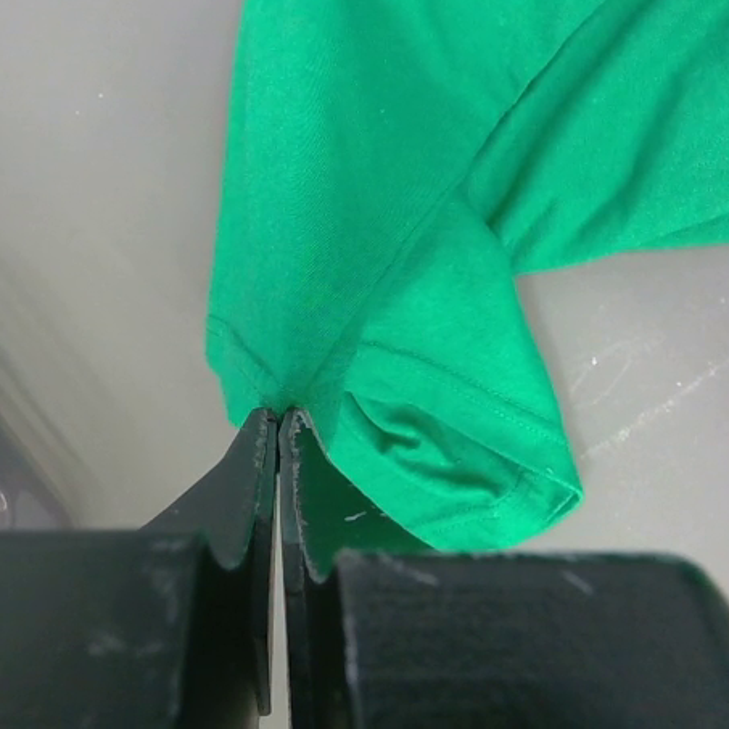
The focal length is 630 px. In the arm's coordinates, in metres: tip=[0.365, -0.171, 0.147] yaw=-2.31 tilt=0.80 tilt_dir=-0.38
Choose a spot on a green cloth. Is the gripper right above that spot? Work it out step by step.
Green cloth: at (454, 124)
Where the gripper would land: (371, 359)
Offset right in the picture ≈ 0.028 m
Offset up in the picture ≈ 0.086 m
Picture right, in the arm's axes = (cos(yaw), sin(yaw)) = (cos(-2.31), sin(-2.31)) = (-0.674, -0.739)
Picture up, in the arm's axes = (-sin(yaw), cos(yaw)) = (0.739, -0.674)
Move = offset right · picture right + offset up · picture up = 0.028 · (-0.674, -0.739) + 0.086 · (0.739, -0.674) = (0.045, -0.079) m
Target = tip + move = (0.365, -0.171) + (0.045, -0.079) = (0.410, -0.250) m
Distance to move = √(0.045² + (-0.079)²) = 0.091 m
Lined up (within 0.02 m)? 0.091 ≥ 0.02, so no
